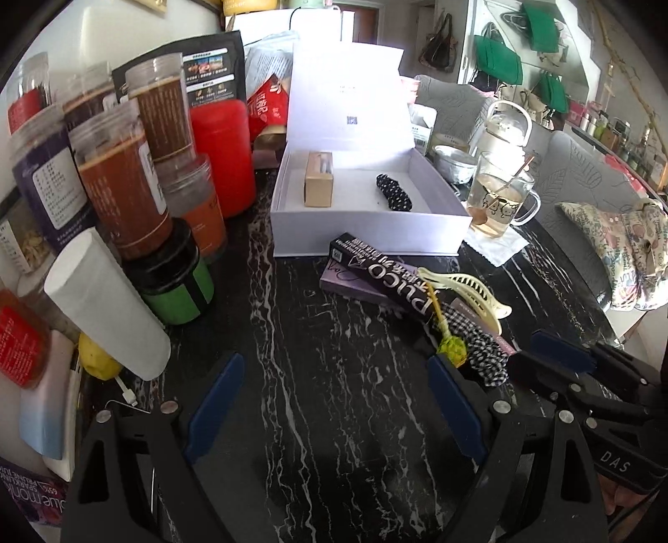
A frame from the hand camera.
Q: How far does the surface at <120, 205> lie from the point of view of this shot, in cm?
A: 12.7 centimetres.
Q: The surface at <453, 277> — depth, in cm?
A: It's roughly 25.0 centimetres from the lens.
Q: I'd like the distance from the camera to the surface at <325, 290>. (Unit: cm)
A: Close to 25.2 centimetres.
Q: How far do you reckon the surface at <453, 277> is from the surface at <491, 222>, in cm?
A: Around 13.3 centimetres.
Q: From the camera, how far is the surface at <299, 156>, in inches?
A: Maybe 15.7 inches.
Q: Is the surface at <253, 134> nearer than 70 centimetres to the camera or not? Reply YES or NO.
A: YES
